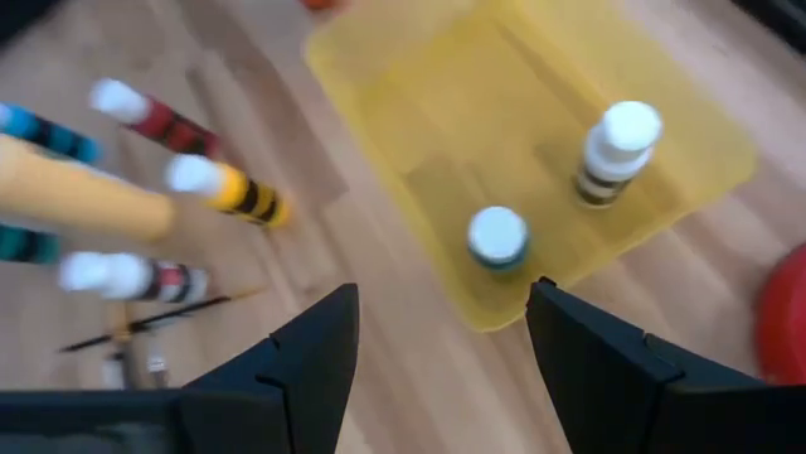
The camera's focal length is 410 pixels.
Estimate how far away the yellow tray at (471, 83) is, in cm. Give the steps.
Physical size: about 22.5 cm
Opposite edges: (391, 189), (643, 35)
Size in pixels = sqrt((643 - 391)^2 + (189 - 35)^2) = 295 px
Depth = focal length * physical size / size in pixels = 410 * 22.5 / 295 = 31.3 cm
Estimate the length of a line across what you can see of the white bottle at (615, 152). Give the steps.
Physical size: about 3.4 cm
Opposite edges: (589, 132), (639, 171)
Size in pixels = sqrt((639 - 589)^2 + (171 - 132)^2) = 63 px
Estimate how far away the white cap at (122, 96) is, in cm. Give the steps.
Physical size: about 2.6 cm
Opposite edges: (113, 116), (128, 86)
Size in pixels = sqrt((128 - 113)^2 + (116 - 86)^2) = 34 px
Depth = focal length * physical size / size in pixels = 410 * 2.6 / 34 = 31.4 cm
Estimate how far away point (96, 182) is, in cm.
31.7
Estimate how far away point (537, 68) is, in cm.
33.0
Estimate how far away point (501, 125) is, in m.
0.326
